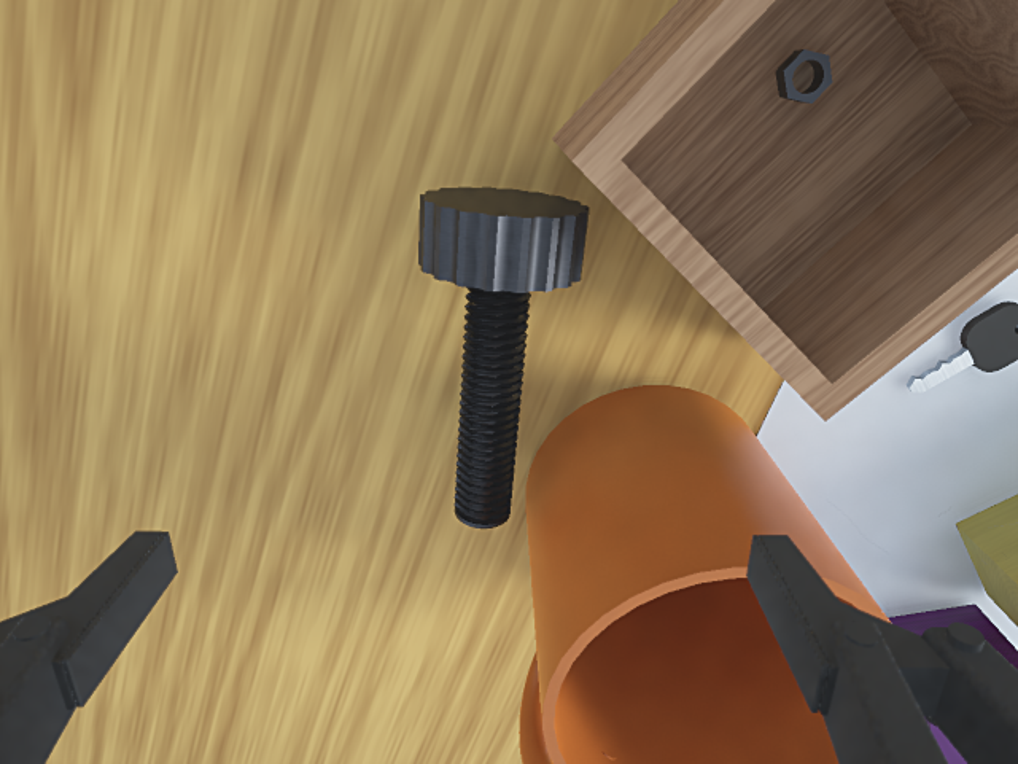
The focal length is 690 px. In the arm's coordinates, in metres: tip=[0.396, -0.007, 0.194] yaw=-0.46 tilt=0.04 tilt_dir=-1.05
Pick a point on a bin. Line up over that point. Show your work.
Bin: at (823, 180)
Going straight down, the gripper lands at: (475, 336)
Error right in the picture ≈ 0.109 m
Error up in the picture ≈ 0.052 m
Picture right, in the arm's axes = (cos(yaw), sin(yaw)) = (cos(-0.46), sin(-0.46)) = (0.896, -0.444)
Picture up, in the arm's axes = (-sin(yaw), cos(yaw)) = (0.444, 0.896)
Move = error right × picture right + error up × picture up = 0.109 × (0.896, -0.444) + 0.052 × (0.444, 0.896) = (0.121, -0.002) m
Target = tip + move = (0.396, -0.007) + (0.121, -0.002) = (0.517, -0.009) m
Length of the move = √(0.121² + (-0.002)²) = 0.121 m
Lined up before the move (within 0.02 m)? 0.121 ≥ 0.02, so no
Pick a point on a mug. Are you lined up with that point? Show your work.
Mug: at (637, 538)
Going straight down, the gripper lands at: (475, 336)
Error right in the picture ≈ 0.042 m
Error up in the picture ≈ -0.024 m
Picture right, in the arm's axes = (cos(yaw), sin(yaw)) = (cos(-0.46), sin(-0.46)) = (0.896, -0.444)
Picture up, in the arm's axes = (-sin(yaw), cos(yaw)) = (0.444, 0.896)
Move = error right × picture right + error up × picture up = 0.042 × (0.896, -0.444) + (-0.024) × (0.444, 0.896) = (0.027, -0.040) m
Target = tip + move = (0.396, -0.007) + (0.027, -0.040) = (0.423, -0.047) m
Length of the move = √(0.027² + (-0.040)²) = 0.048 m
Lined up (within 0.02 m)? 0.048 ≥ 0.02, so no
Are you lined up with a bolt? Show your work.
Bolt: at (497, 258)
Going straight down, the gripper lands at: (475, 336)
Error right in the picture ≈ 0.007 m
Error up in the picture ≈ 0.039 m
Picture right, in the arm's axes = (cos(yaw), sin(yaw)) = (cos(-0.46), sin(-0.46)) = (0.896, -0.444)
Picture up, in the arm's axes = (-sin(yaw), cos(yaw)) = (0.444, 0.896)
Move = error right × picture right + error up × picture up = 0.007 × (0.896, -0.444) + 0.039 × (0.444, 0.896) = (0.024, 0.032) m
Target = tip + move = (0.396, -0.007) + (0.024, 0.032) = (0.420, 0.025) m
Length of the move = √(0.024² + 0.032²) = 0.040 m
Lined up (within 0.02 m)? 0.040 ≥ 0.02, so no
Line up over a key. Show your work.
Key: at (979, 347)
Going straight down, the gripper lands at: (475, 336)
Error right in the picture ≈ 0.174 m
Error up in the picture ≈ -0.003 m
Picture right, in the arm's axes = (cos(yaw), sin(yaw)) = (cos(-0.46), sin(-0.46)) = (0.896, -0.444)
Picture up, in the arm's axes = (-sin(yaw), cos(yaw)) = (0.444, 0.896)
Move = error right × picture right + error up × picture up = 0.174 × (0.896, -0.444) + (-0.003) × (0.444, 0.896) = (0.155, -0.080) m
Target = tip + move = (0.396, -0.007) + (0.155, -0.080) = (0.551, -0.087) m
Length of the move = √(0.155² + (-0.080)²) = 0.174 m
Lined up before the move (within 0.02 m)? 0.174 ≥ 0.02, so no
